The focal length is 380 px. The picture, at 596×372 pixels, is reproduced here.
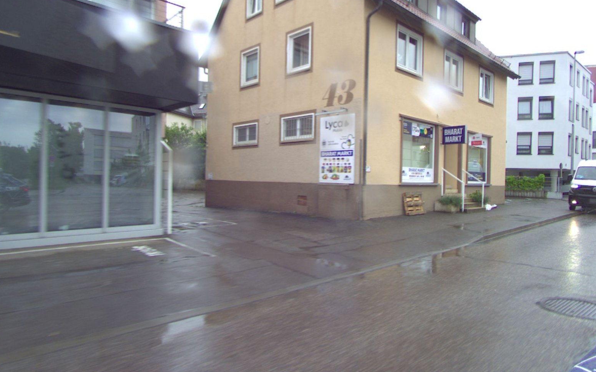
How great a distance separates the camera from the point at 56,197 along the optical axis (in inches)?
295

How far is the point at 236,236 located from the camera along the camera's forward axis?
359 inches

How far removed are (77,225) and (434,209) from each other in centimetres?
1263

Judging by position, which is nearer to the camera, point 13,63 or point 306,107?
point 13,63

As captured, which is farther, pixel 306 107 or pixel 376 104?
pixel 306 107

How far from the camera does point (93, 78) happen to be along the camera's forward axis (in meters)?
6.58

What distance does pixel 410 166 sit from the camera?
48.1 feet

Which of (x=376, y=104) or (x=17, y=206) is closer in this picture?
(x=17, y=206)

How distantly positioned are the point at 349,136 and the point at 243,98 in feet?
20.5

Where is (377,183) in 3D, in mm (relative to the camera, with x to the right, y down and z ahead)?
(2656, -91, 12822)

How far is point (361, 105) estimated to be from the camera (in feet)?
39.9

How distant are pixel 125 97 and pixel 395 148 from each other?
900 cm

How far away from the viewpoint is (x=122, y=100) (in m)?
8.21

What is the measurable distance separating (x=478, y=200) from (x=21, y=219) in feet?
53.7

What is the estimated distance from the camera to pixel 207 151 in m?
18.9

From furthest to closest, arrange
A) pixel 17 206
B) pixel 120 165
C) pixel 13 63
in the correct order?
pixel 120 165
pixel 17 206
pixel 13 63

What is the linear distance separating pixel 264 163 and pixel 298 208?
2626 mm

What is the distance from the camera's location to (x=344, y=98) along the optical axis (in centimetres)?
1266

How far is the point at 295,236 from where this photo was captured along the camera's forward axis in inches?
369

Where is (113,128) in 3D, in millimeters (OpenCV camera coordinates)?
(-4060, -1220, 8203)

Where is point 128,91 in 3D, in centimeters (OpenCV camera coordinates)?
(-324, -174, 713)

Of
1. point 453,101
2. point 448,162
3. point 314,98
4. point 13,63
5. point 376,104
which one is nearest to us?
point 13,63

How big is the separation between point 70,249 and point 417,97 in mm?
12245
